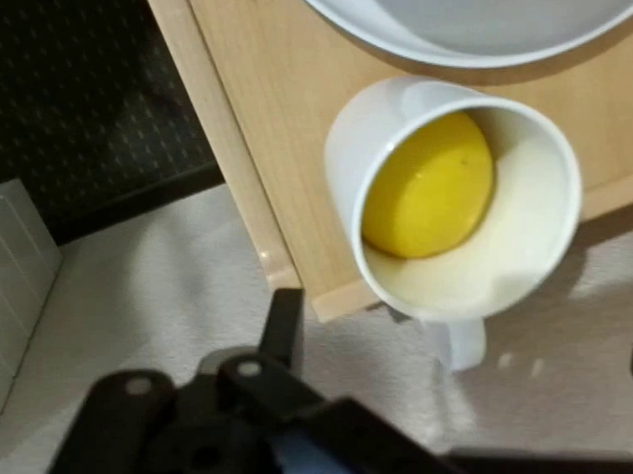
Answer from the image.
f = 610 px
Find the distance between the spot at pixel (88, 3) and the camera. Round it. Depth: 94 cm.
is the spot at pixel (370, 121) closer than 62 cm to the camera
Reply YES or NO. YES.
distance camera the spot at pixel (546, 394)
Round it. I'd say 41 cm.
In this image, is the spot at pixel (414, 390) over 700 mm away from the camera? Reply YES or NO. NO.
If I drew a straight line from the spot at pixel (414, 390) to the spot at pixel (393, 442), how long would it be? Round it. I'd say 38 cm.
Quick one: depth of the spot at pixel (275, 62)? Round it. It's 29 cm away.
